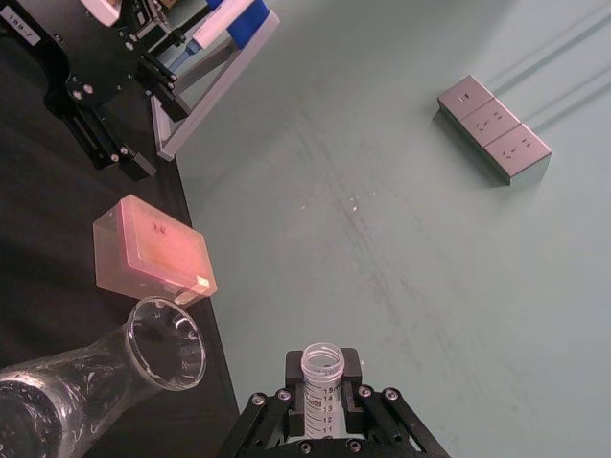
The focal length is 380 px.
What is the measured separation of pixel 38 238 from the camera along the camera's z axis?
324 mm

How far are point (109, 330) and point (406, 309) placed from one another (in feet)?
1.783

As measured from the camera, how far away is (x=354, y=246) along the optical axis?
2.701ft

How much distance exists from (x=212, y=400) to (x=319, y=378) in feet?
1.024

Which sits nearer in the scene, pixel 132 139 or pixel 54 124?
pixel 54 124

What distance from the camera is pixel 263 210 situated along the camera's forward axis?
0.965 meters

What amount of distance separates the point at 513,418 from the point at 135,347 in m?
0.651

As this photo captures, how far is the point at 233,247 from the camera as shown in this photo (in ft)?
3.163

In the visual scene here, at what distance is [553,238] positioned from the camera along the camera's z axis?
66.4 centimetres

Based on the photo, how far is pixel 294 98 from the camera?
1.057 m

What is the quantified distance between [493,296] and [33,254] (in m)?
0.676

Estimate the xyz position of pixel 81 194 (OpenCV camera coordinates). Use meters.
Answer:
(-0.235, -0.036, 0.393)

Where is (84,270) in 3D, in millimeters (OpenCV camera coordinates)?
(-204, 39, 347)

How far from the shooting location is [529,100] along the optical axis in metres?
0.769

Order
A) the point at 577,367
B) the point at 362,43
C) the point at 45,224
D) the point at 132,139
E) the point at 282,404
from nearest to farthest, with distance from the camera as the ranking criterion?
the point at 282,404 → the point at 45,224 → the point at 132,139 → the point at 577,367 → the point at 362,43

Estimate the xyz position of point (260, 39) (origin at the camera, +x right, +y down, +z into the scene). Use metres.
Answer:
(-0.067, -0.281, 0.557)

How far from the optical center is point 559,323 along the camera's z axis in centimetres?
61.4

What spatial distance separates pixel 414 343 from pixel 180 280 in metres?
0.484

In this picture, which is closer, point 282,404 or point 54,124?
point 282,404

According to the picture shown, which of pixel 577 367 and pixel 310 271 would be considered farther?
pixel 310 271

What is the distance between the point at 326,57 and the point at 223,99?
0.351 m

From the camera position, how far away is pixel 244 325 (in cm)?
87.2

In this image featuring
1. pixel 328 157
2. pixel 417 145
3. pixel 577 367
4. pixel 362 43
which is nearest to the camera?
pixel 577 367
